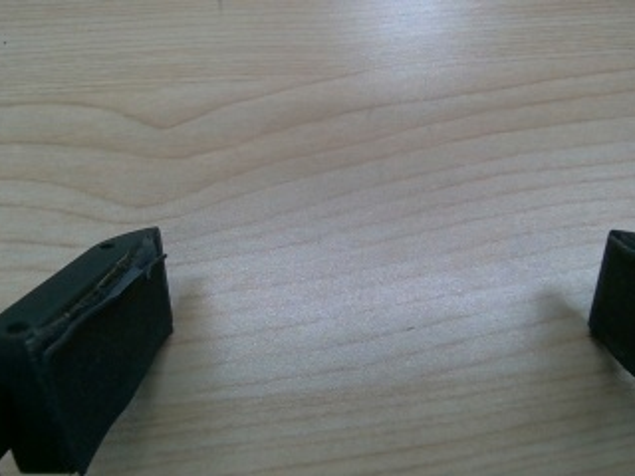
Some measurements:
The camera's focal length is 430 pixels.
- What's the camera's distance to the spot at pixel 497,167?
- 112 millimetres.
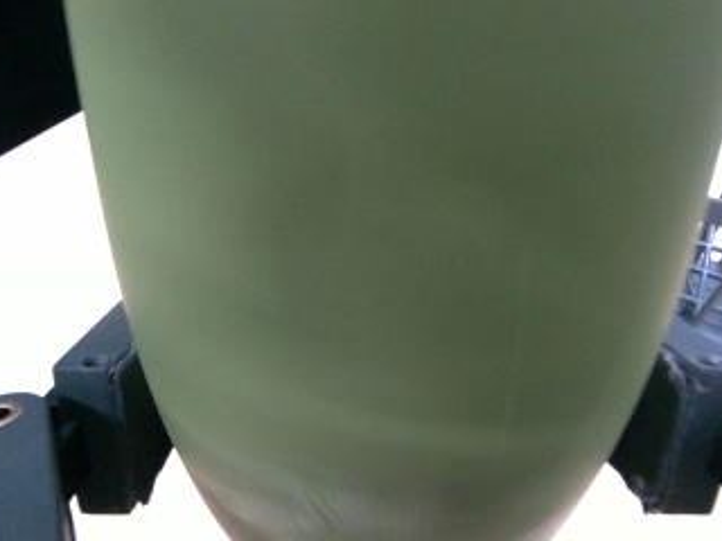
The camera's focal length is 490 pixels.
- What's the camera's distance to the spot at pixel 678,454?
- 71 millimetres.
